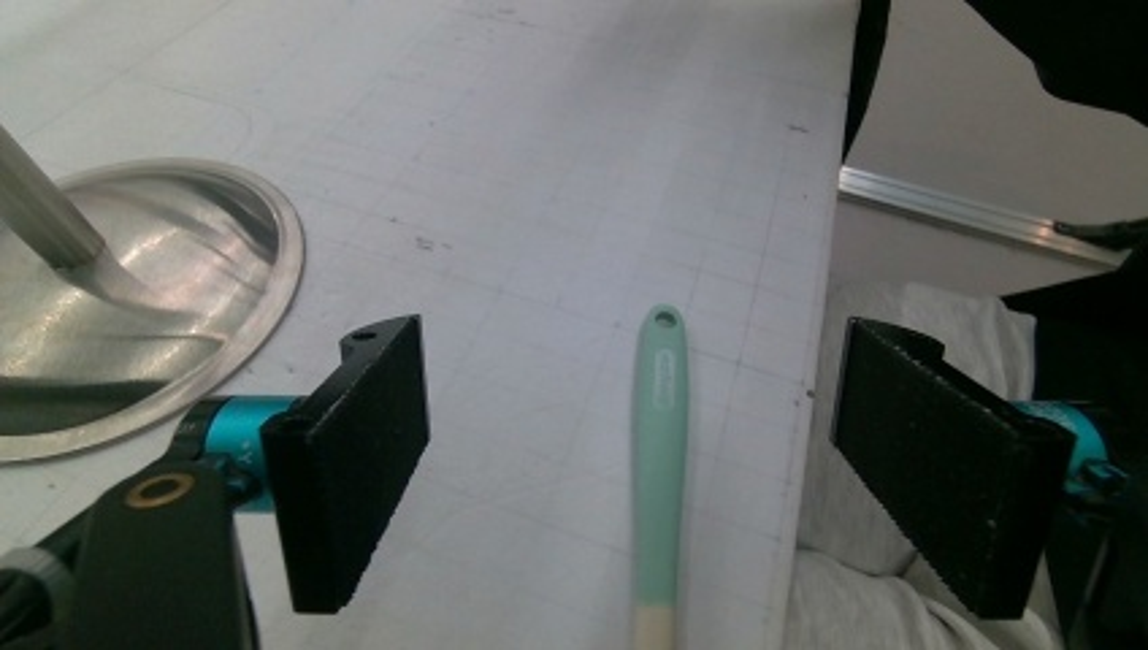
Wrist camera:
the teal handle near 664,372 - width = 1.6 centimetres
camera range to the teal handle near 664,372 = 21.2 centimetres
